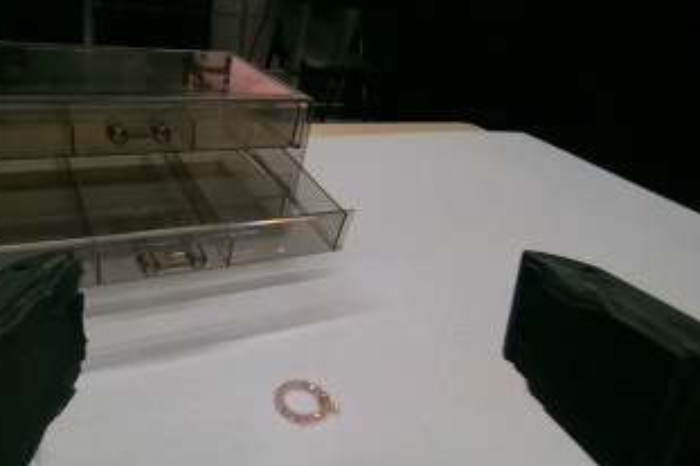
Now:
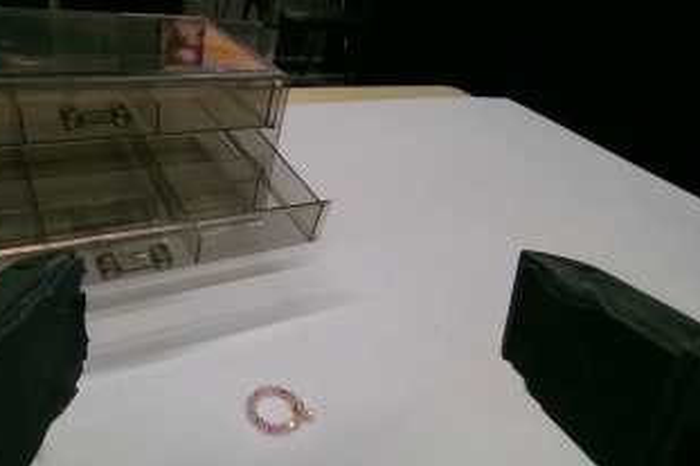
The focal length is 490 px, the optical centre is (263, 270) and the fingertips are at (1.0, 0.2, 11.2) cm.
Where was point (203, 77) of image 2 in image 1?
[234, 99]
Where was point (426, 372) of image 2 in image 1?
[448, 373]
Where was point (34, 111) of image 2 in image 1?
[84, 126]
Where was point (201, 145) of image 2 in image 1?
[228, 169]
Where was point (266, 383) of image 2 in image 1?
[293, 378]
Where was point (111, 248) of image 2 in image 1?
[149, 246]
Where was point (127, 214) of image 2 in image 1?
[161, 224]
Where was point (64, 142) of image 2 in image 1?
[108, 156]
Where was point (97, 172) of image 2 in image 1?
[138, 183]
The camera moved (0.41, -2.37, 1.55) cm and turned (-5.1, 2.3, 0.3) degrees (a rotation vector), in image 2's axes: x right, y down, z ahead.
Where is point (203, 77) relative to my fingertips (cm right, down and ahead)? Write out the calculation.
In image 1: (234, 99)
Lens distortion: small
Corrected for the turn = (234, 99) rotated by (5.1, -2.3, -0.3) degrees = (212, 48)
Disparity in y = 48 − 77 = -29 px
Pixels from centre = 48 − 270 = -222 px
Depth = (focal length × move down − pixels from centre × move ahead) ÷ disparity = (490 × (-2.37) − (-222) × 1.55) ÷ (-29) = (-1161.3 − (-344.1)) ÷ (-29) = -817.2 ÷ (-29) = 28.2 cm
Right of the camera = (x − centre x) × depth ÷ focal length = (203 − 263) × 28.2 ÷ 490 = -3.5 cm
Down from the camera = (y − centre y) × depth ÷ focal length = (77 − 270) × 28.2 ÷ 490 = -11.1 cm
From the fingertips = (right, down, depth) − fingertips = (-3.5, -11.1, 28.2) − (1.0, 0.2, 11.2) = (-4.5, -11.3, 17.0) cm
Would closing now pinch that exact spot? no
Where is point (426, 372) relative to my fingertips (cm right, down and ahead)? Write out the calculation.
In image 1: (448, 373)
Lens distortion: small
Corrected for the turn = (448, 373) rotated by (5.1, -2.3, -0.3) degrees = (424, 326)
Disparity in y = 326 − 372 = -46 px
Pixels from centre = 326 − 270 = 56 px
Depth = (focal length × move down − pixels from centre × move ahead) ÷ disparity = (490 × (-2.37) − 56 × 1.55) ÷ (-46) = (-1161.3 − 86.8) ÷ (-46) = -1248.1 ÷ (-46) = 27.1 cm
Right of the camera = (x − centre x) × depth ÷ focal length = (426 − 263) × 27.1 ÷ 490 = 9.0 cm
Down from the camera = (y − centre y) × depth ÷ focal length = (372 − 270) × 27.1 ÷ 490 = 5.6 cm
From the fingertips = (right, down, depth) − fingertips = (9.0, 5.6, 27.1) − (1.0, 0.2, 11.2) = (8.0, 5.4, 15.9) cm
Would closing now pinch that exact spot? no
